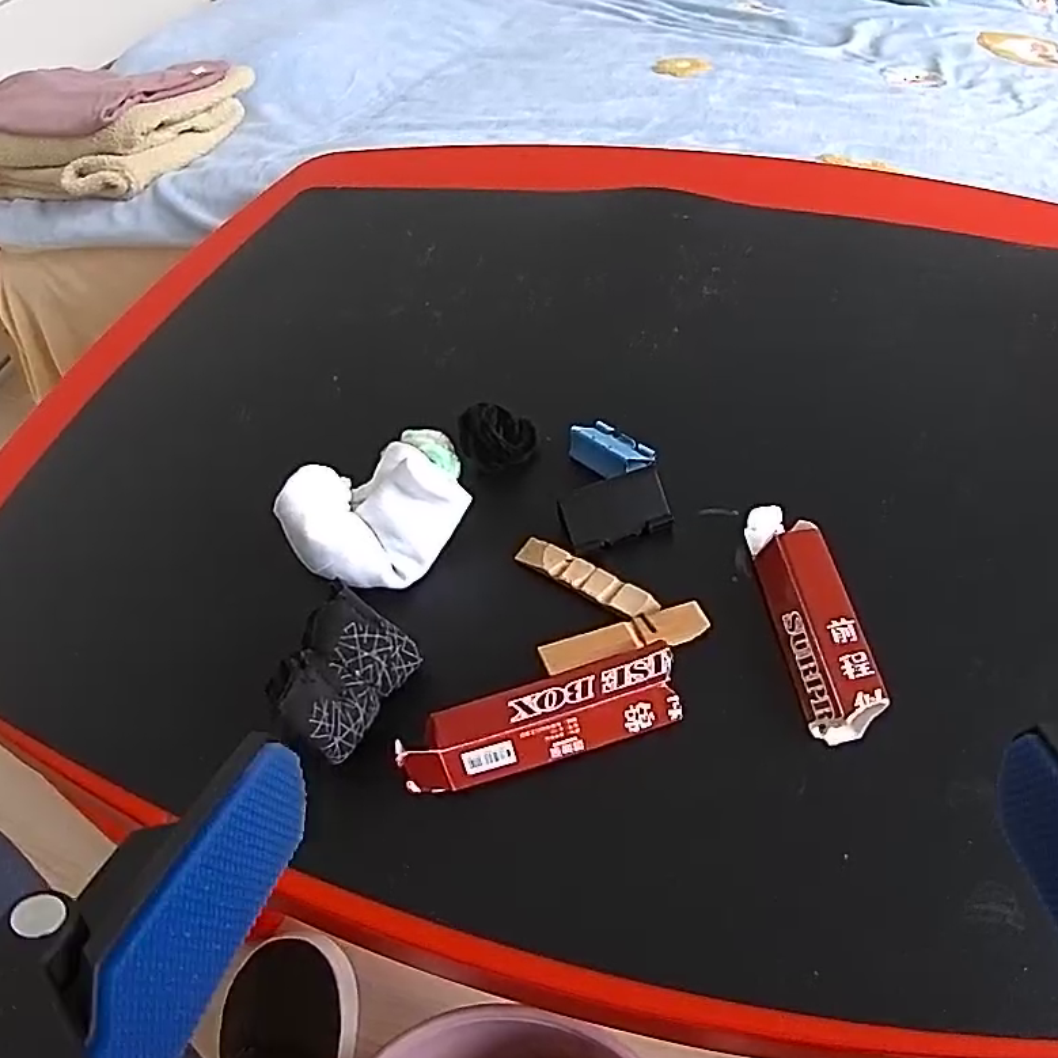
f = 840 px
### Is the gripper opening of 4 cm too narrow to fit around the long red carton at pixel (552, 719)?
no

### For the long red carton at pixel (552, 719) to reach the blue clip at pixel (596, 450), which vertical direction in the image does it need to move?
up

